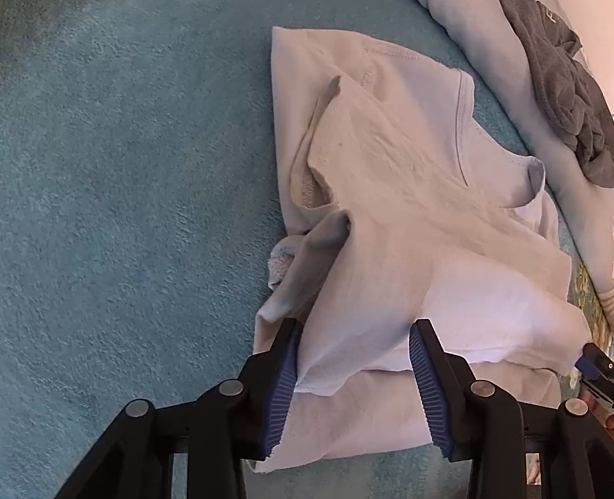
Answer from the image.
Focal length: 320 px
Could you work out the distance between the spot at pixel <307, 5> and the spot at pixel <324, 405>? (in centimetres) Return JSON. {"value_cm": 22.5}
Could you work out the distance between the spot at pixel <350, 269> and the spot at pixel <297, 48>? (in centimetres) Return JSON. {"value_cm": 11.2}
Could you work out the distance between the spot at pixel <166, 88> and the spot at pixel <251, 118>? (in centimetres) Return JSON. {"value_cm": 4.3}
